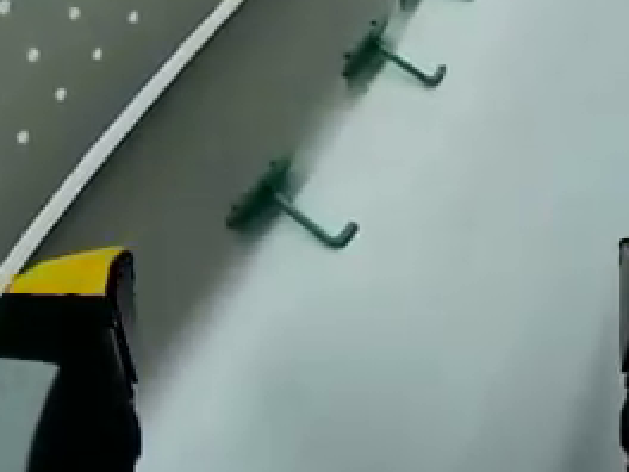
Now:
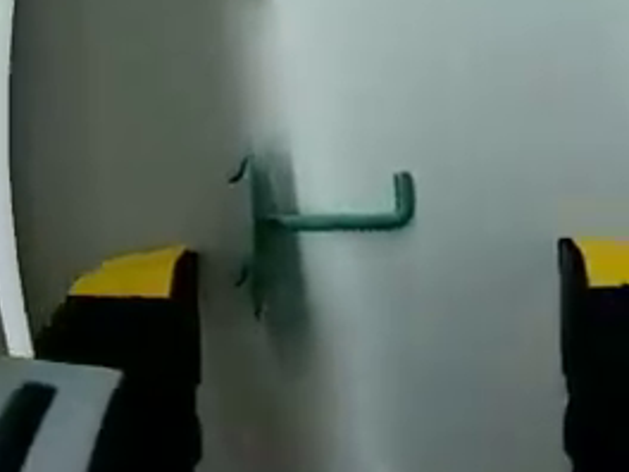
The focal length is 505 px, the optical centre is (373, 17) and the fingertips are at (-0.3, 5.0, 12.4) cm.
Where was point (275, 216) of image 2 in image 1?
[279, 195]
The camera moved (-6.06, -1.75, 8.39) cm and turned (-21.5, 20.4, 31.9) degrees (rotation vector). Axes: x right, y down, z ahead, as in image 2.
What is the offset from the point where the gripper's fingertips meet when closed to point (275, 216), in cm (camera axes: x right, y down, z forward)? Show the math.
Same point in image 1: (279, 195)
Lens distortion: large, but it has little effect on this depth
Corrected for the turn = (279, 195) rotated by (21.5, -20.4, -31.9) degrees = (160, 87)
Disparity in y = 87 - 216 = -129 px
Pixels from centre = 87 - 17 = 70 px
Depth = (focal length · move down - pixels from centre · move ahead) / disparity = (505 · (-1.75) - 70 · 8.39) / (-129) = (-883.75 - 587.3) / (-129) = -1471.05 / (-129) = 11.4 cm
Right of the camera ≈ -2.4 cm
Down from the camera ≈ 4.8 cm
Offset = (right, down, depth) - fingertips = (-2.4, 4.8, 11.4) - (-0.3, 5.0, 12.4) = (-2.1, -0.2, -1.0) cm
Between the fingers? maybe
